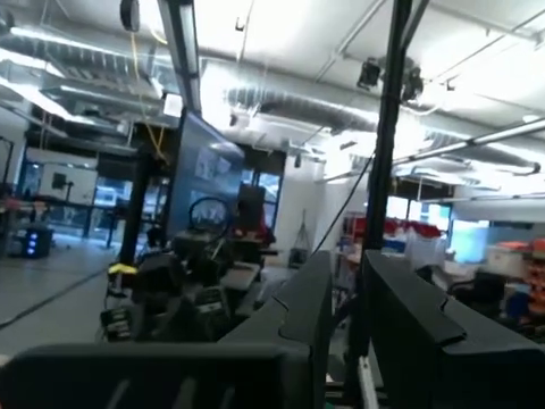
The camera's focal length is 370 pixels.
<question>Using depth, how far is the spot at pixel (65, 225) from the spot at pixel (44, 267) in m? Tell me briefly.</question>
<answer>That's roughly 0.57 m.</answer>
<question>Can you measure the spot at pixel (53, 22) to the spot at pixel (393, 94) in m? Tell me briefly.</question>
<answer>Best guess: 3.85 m.</answer>
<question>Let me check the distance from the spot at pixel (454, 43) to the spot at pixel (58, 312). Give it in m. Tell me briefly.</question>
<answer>About 4.03 m, straight-line.</answer>
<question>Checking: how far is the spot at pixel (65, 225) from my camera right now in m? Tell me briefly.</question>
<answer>Maybe 5.04 m.</answer>
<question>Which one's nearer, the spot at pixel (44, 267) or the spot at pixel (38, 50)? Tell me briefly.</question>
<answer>The spot at pixel (38, 50) is nearer the lens.</answer>
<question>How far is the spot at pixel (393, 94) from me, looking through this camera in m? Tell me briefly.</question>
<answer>Roughly 0.83 m.</answer>
